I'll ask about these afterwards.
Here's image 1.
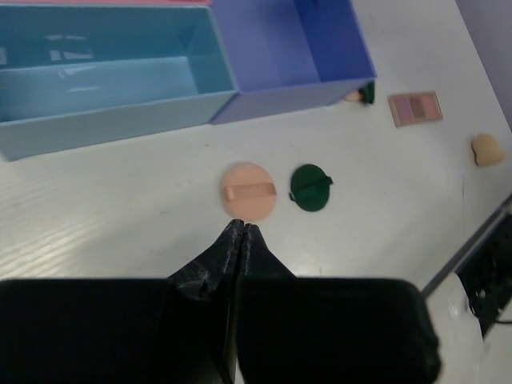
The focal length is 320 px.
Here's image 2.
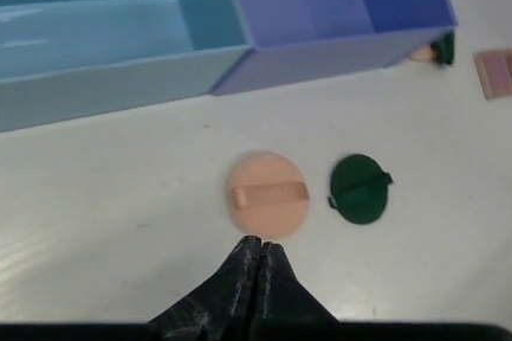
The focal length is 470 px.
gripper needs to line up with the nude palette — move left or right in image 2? right
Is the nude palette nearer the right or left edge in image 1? right
